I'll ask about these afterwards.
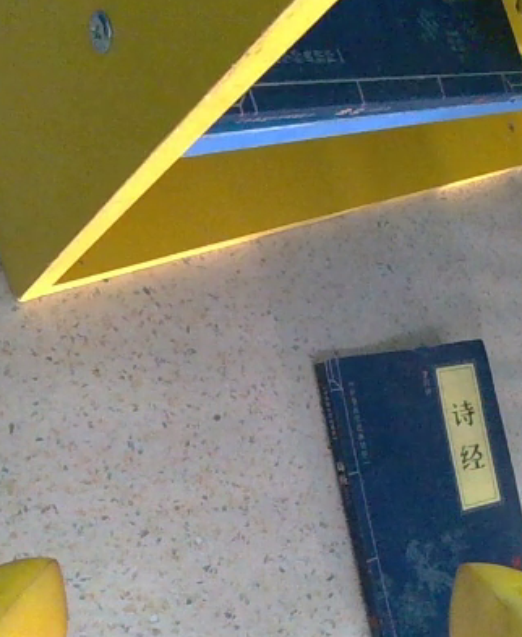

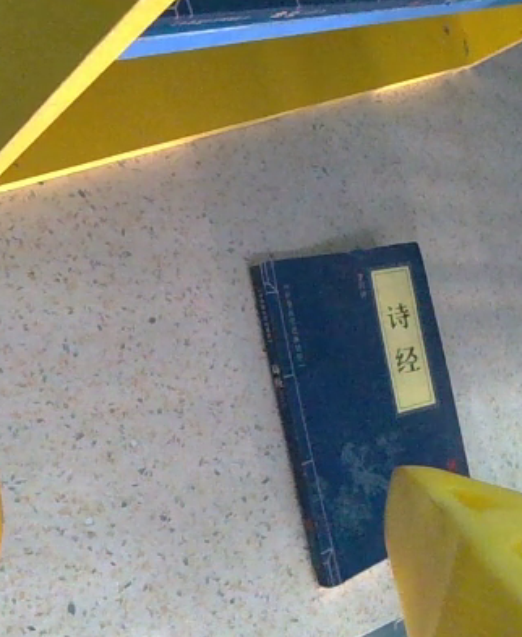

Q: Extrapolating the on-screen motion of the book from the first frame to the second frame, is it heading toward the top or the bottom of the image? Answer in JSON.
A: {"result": "the top"}
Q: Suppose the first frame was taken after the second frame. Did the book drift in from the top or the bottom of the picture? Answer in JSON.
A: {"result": "the top"}
